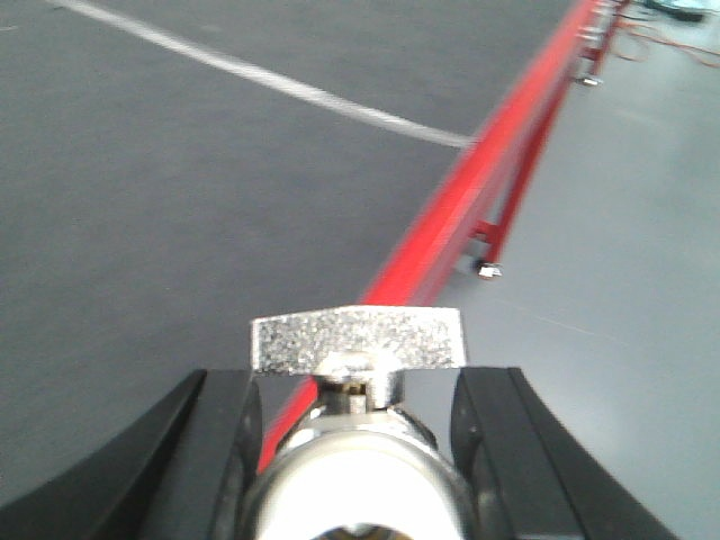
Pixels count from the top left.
(1) Between the point at 710,300 and the point at 579,417, what's the distance?
A: 15.7 ft
B: 7.6 ft
C: 3.7 ft
D: 1.8 ft
Solution: D
(2) The point at 705,350 from the point at 671,117, distance?
A: 6.9 ft
B: 2.0 ft
C: 1.1 ft
D: 3.7 ft
Solution: D
(3) How do the point at 653,56 and the point at 671,117 compare, which is closer to the camera?
A: the point at 671,117
B: the point at 653,56
Solution: A
(4) Distance of the point at 124,51 from the lens?
A: 1.3 ft
B: 2.7 ft
Solution: B
(5) Which sits further from the lens, the point at 210,145 or the point at 705,350?
A: the point at 705,350
B: the point at 210,145
Solution: A
(6) Judging by depth only, is the point at 579,417 nearer to the viewer than the point at 710,300?
A: Yes
B: No
Solution: A
(7) How far from the point at 124,51 is the point at 210,145?
A: 2.0 ft
B: 0.5 ft
C: 1.0 ft
D: 4.3 ft
Solution: C
